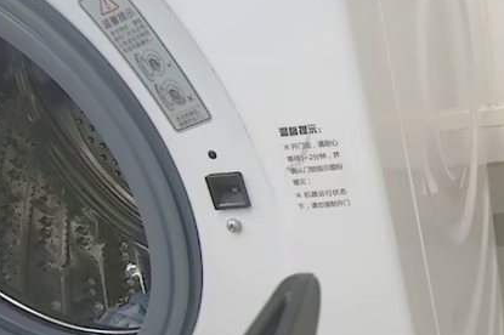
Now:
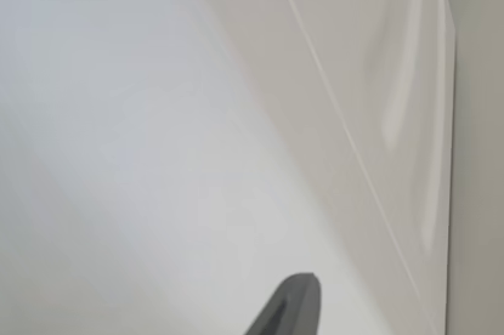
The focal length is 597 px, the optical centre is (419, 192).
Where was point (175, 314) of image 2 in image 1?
out of view
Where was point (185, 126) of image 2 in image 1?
out of view
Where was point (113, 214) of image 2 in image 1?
out of view
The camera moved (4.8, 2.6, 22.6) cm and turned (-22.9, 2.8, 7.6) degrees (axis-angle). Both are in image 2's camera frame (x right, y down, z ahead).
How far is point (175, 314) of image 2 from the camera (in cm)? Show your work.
In image 1: out of view, so can't triangulate
Depth ≈ 25.0 cm
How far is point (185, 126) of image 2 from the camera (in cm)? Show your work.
In image 1: out of view, so can't triangulate
Depth ≈ 16.5 cm
